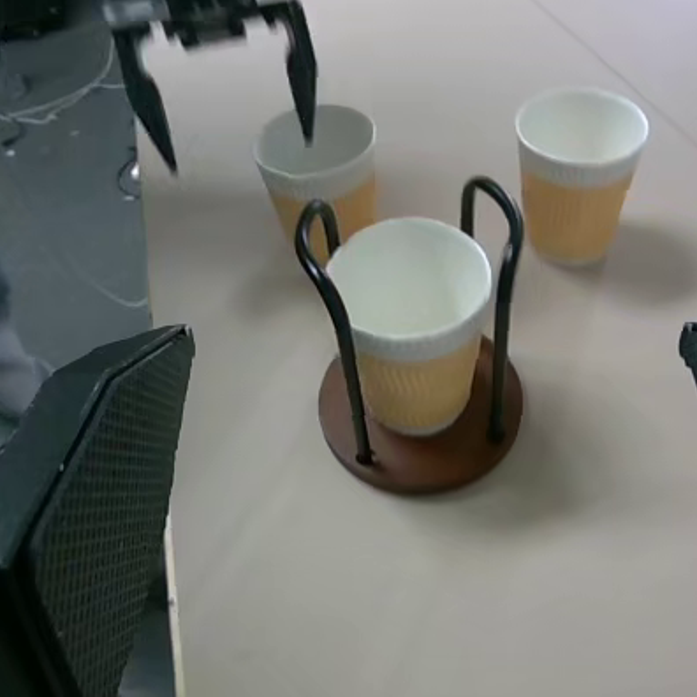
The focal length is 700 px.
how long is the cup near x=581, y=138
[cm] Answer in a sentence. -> Measured end to end, the cup near x=581, y=138 is approximately 10.0 cm.
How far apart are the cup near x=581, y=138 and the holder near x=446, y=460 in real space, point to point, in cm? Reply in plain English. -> Straight-line distance, the cup near x=581, y=138 to the holder near x=446, y=460: 20.8 cm.
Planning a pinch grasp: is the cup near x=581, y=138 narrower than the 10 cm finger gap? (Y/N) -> Y
